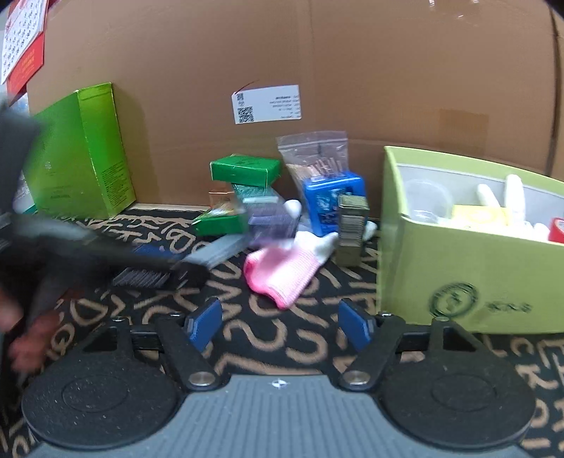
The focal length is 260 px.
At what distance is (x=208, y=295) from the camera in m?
0.208

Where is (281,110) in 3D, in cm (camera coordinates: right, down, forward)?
(0.1, -14.7, 27.2)

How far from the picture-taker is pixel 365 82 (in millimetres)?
232

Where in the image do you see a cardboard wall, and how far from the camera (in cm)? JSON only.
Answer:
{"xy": [282, 53], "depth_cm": 23.3}

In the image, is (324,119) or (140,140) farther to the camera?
(140,140)

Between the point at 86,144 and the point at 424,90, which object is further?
the point at 86,144

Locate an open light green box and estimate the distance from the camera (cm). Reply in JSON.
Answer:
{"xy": [458, 275], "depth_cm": 12.7}

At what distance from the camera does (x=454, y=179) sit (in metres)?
0.231

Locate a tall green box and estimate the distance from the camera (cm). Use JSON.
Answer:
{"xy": [81, 152], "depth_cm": 28.1}

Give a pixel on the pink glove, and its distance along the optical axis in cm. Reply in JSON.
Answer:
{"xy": [282, 277], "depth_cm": 20.2}

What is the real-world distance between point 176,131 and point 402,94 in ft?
0.936

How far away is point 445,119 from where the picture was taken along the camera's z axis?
228 mm

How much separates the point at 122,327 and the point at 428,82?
0.324 meters

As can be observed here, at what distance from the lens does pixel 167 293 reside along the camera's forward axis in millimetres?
211

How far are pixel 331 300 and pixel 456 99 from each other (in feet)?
0.842

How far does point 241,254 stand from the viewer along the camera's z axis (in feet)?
0.838

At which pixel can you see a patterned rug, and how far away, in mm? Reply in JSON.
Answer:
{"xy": [282, 352], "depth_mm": 160}

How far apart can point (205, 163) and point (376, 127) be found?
0.221m

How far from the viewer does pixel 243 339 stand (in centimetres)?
17.0

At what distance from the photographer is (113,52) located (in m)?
0.257

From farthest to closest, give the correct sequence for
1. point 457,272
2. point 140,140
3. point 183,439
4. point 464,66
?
point 140,140 > point 464,66 > point 457,272 > point 183,439

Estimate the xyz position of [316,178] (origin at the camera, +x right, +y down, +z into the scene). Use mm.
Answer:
(37, -62, 261)
